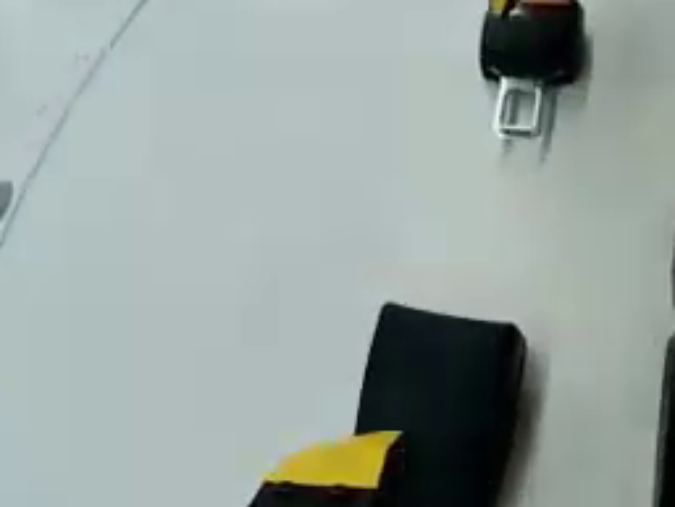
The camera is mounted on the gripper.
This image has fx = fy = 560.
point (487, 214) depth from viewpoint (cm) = 21.9
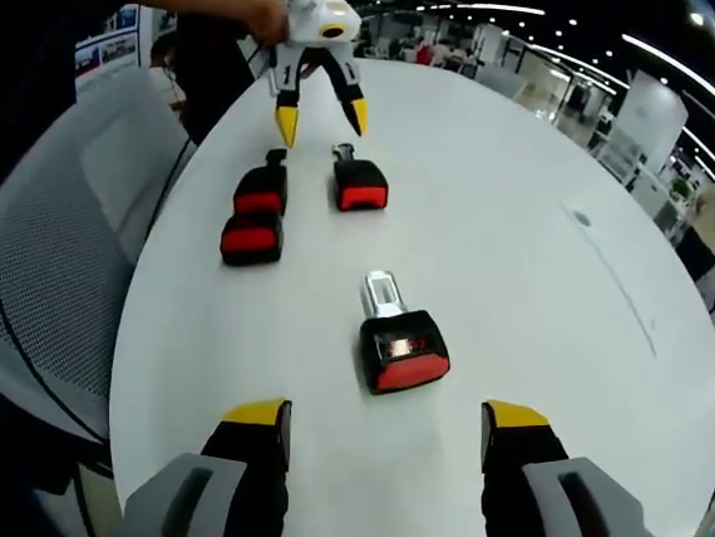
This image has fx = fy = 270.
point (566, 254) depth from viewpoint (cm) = 25.8
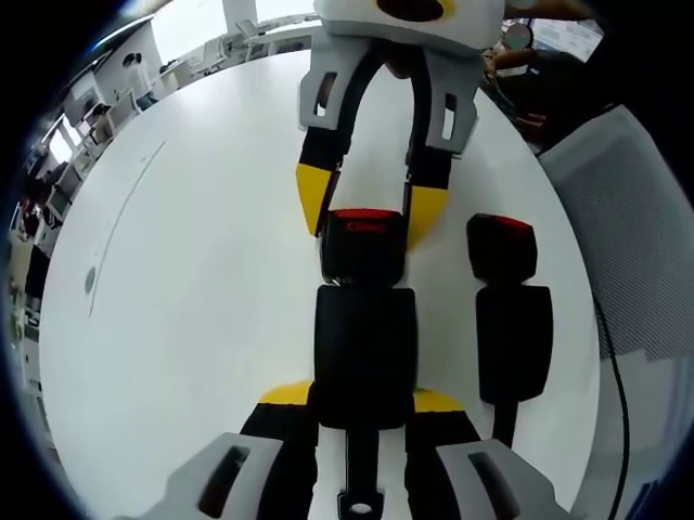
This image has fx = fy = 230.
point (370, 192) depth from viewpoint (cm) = 17.7
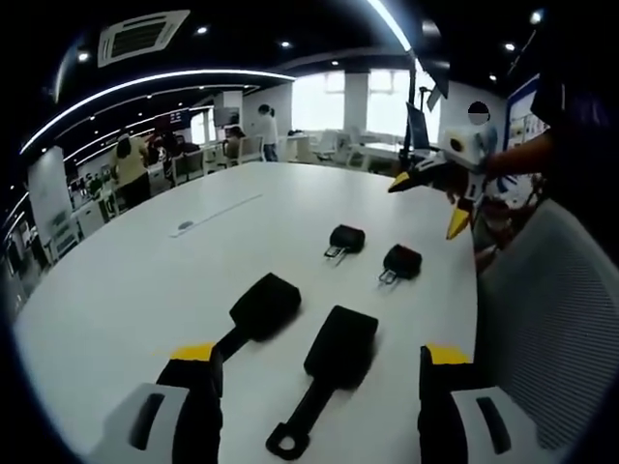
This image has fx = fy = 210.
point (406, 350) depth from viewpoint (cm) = 18.3
